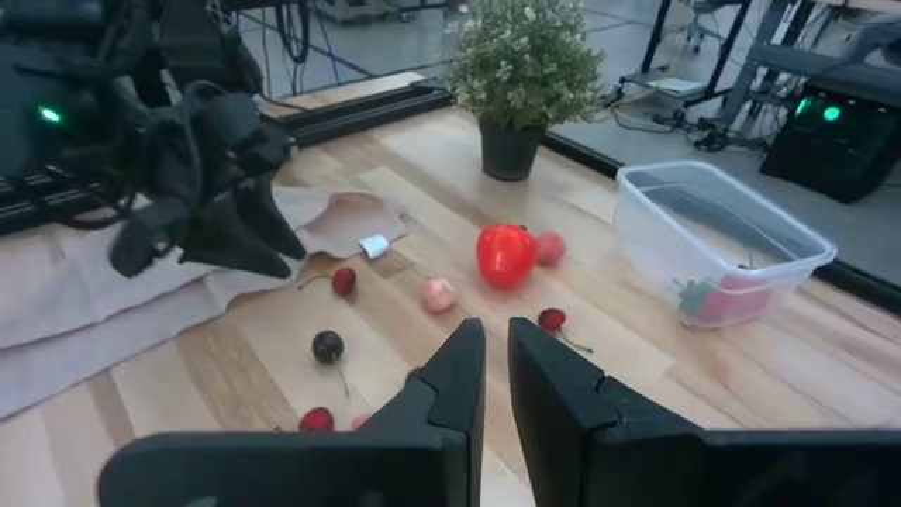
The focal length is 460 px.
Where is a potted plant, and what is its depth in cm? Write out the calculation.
Position in the image: (524, 69)
Opposite edges: (464, 107), (595, 51)
Size in the image = √((595 - 464)² + (107 - 51)²) = 142 px
Actual size ≈ 15.0 cm
Depth = focal length · actual size / size in the image = 460 · 15.0 / 142 = 48.6 cm
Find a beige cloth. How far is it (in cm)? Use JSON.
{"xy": [92, 317], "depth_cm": 37.1}
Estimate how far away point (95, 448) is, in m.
0.296
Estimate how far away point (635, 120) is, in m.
3.147
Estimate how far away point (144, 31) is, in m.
0.321
